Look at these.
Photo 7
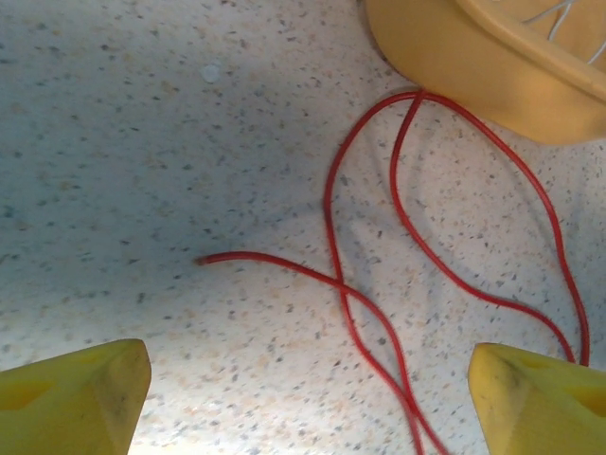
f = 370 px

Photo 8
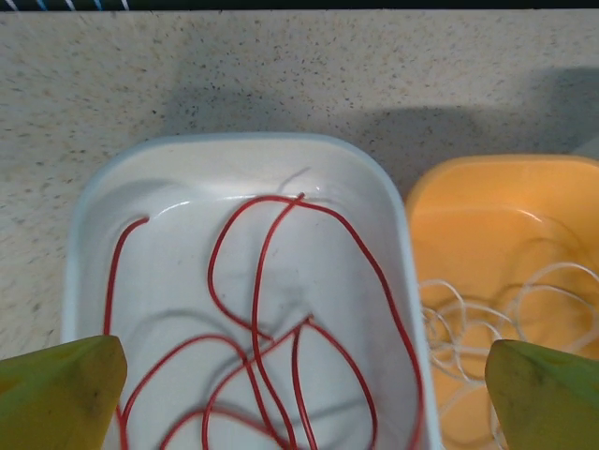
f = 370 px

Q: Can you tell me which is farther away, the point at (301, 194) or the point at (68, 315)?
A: the point at (301, 194)
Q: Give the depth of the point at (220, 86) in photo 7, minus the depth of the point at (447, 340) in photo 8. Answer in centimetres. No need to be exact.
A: -9 centimeters
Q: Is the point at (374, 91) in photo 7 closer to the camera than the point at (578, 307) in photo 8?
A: yep
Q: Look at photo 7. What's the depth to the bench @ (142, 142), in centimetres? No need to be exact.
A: around 14 centimeters
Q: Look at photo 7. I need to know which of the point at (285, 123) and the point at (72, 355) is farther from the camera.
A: the point at (285, 123)
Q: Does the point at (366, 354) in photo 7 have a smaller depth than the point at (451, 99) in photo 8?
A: yep
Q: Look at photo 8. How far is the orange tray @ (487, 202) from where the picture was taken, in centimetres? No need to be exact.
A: around 26 centimeters
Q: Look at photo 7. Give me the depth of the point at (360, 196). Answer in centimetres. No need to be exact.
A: around 17 centimeters
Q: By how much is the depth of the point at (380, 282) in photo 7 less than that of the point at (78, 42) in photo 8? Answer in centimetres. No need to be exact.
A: 9 centimeters
